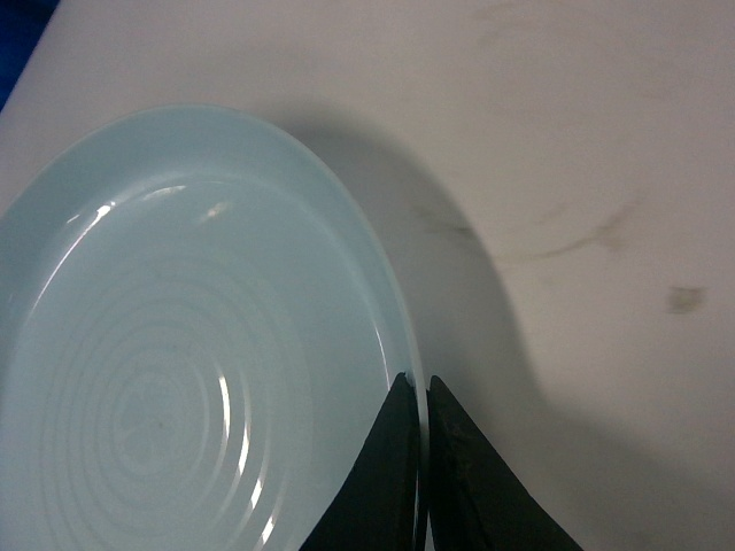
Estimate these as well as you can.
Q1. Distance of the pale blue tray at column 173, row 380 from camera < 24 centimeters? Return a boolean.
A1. True

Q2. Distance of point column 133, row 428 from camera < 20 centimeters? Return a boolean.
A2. True

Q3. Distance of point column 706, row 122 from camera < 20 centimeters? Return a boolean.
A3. True

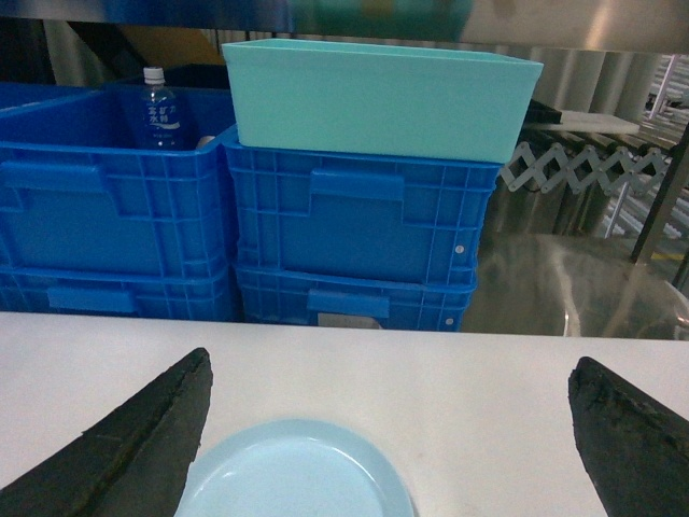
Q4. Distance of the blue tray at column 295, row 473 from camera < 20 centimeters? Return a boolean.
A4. False

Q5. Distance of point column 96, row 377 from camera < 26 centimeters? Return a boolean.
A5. False

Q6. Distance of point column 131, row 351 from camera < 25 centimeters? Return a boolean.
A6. False

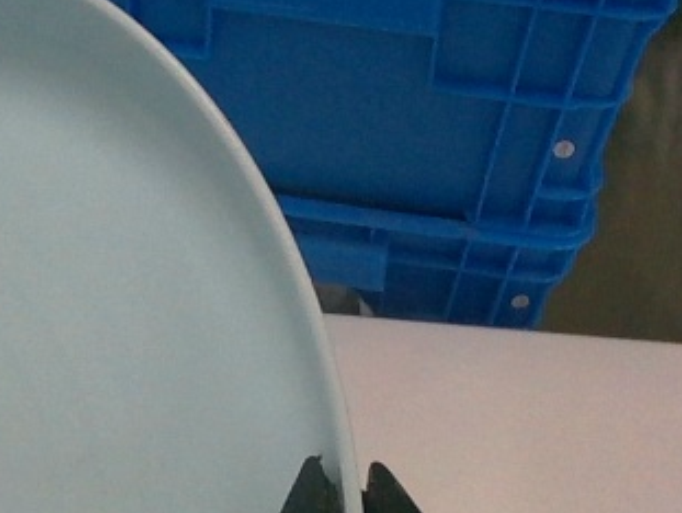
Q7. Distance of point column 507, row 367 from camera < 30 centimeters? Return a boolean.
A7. False

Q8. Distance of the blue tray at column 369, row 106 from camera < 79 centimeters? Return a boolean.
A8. True

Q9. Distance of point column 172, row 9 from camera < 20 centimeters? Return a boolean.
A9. False

